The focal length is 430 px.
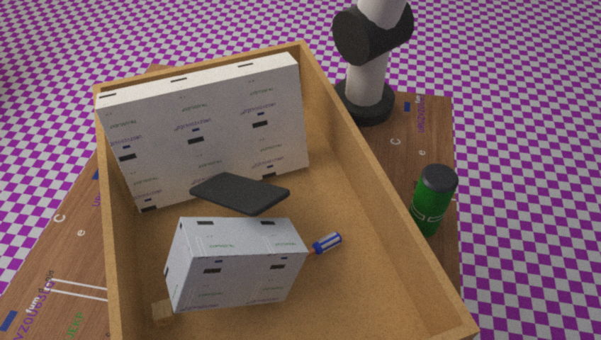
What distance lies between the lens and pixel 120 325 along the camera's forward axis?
0.499 metres

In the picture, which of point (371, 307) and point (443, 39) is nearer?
point (371, 307)

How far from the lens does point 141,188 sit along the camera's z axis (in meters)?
0.692

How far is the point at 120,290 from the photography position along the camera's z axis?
0.534 meters

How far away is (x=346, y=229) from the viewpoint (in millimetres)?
710

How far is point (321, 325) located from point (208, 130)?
338 mm

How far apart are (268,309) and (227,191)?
0.600 ft

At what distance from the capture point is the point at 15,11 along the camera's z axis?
2260mm

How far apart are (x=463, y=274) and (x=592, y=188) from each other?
2.028 ft

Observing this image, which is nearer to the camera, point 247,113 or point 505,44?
point 247,113

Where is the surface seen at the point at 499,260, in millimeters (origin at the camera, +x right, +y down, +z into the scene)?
(619, 281, 1341)

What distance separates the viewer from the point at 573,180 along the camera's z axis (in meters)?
1.532

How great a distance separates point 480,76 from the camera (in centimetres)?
189.5

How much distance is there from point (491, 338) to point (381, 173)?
833 millimetres

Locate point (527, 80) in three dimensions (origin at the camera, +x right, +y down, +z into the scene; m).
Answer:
(0.989, -0.390, 1.874)

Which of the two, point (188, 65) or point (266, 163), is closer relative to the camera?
point (266, 163)

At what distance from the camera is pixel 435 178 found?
610 mm
